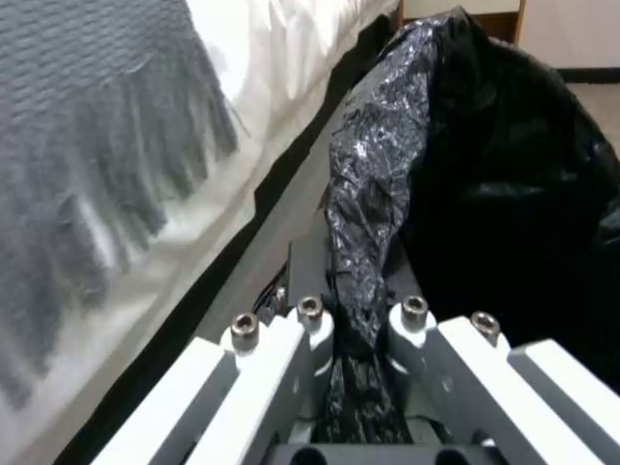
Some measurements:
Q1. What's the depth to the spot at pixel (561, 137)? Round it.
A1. ~0.16 metres

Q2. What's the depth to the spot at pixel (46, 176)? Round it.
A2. ~0.20 metres

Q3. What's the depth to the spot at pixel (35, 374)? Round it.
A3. ~0.20 metres

